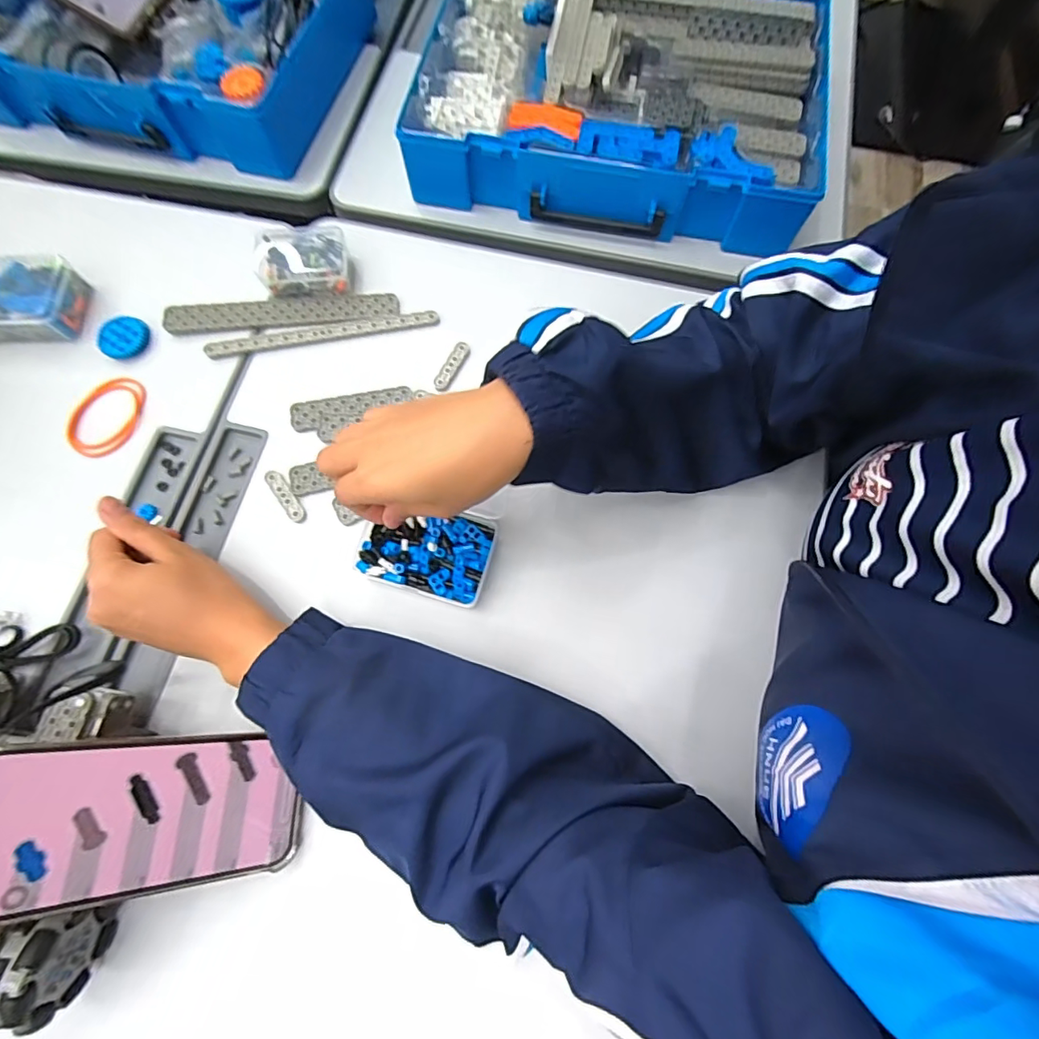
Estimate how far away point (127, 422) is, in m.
0.419
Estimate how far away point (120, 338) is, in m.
0.434
